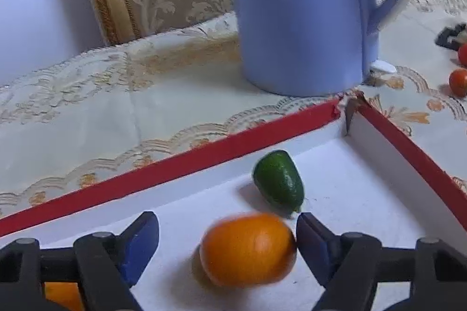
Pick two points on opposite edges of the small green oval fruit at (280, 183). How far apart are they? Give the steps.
Physical size ≈ 2.8 cm
Endpoints: (262, 195), (298, 172)
Size in pixels = √((298 - 262)² + (195 - 172)²) = 43 px
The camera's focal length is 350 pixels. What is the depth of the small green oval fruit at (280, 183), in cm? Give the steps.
Depth = focal length × physical size / size in pixels = 350 × 2.8 / 43 = 22.8 cm
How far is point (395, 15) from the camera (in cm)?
28.2
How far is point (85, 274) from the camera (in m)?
0.077
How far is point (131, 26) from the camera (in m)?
0.770
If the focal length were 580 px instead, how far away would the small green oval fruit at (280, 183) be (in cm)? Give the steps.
Depth = focal length × physical size / size in pixels = 580 × 2.8 / 43 = 37.8 cm
